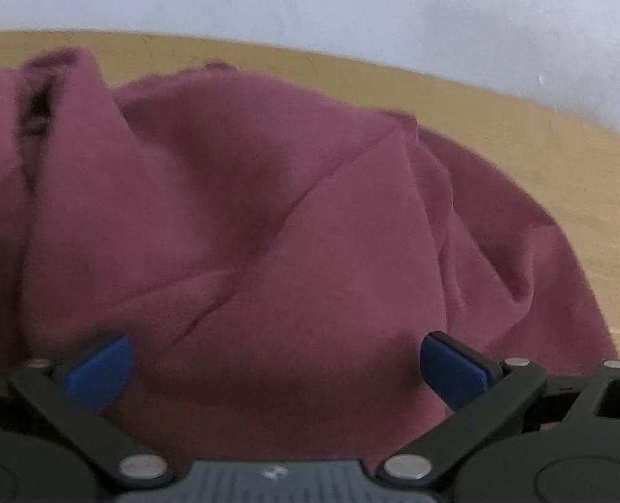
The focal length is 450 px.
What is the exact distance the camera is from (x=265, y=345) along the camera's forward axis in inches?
5.11

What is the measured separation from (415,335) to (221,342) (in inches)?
2.47

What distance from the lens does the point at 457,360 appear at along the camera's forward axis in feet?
0.38

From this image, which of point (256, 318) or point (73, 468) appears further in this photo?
point (256, 318)

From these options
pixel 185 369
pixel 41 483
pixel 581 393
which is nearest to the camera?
pixel 41 483

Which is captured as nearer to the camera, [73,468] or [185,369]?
[73,468]

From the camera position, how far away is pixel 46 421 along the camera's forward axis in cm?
6.8

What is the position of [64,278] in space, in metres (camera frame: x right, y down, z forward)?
(-0.078, 0.008, 0.128)

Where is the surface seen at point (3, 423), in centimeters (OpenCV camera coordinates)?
(-6.5, 3.6, 7.4)

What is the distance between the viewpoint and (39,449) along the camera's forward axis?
57 millimetres

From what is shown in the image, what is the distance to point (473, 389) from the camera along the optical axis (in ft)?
0.35

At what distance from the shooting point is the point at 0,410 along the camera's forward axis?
7.4cm

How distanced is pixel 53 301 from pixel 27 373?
0.05 metres

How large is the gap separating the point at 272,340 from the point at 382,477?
0.242 feet

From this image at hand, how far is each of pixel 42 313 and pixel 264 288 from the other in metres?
0.07

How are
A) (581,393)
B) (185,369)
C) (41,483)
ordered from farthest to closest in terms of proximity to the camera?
(185,369), (581,393), (41,483)

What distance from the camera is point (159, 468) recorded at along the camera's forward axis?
0.06m

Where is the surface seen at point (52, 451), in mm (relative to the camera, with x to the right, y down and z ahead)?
(-40, 31, 57)

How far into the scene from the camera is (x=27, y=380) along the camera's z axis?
0.259 feet

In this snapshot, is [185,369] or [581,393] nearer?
[581,393]

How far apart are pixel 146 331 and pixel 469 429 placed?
0.317ft

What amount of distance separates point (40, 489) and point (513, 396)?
0.09 m

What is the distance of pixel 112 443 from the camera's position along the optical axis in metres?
0.06
